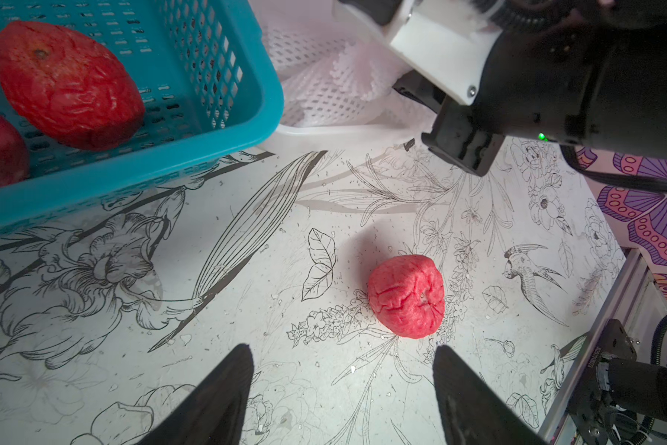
how much to nudge the hand left or right for the teal basket at <187, 45>
Answer:
left by 13.0 cm
What advance is still needed to bring the fingertips level with the teal basket at <187, 45>?
Answer:
18.2 cm
How much up-down offset separates the teal basket at <187, 45> from the TCP's approach line in the tool frame?
Answer:
up by 11.3 cm
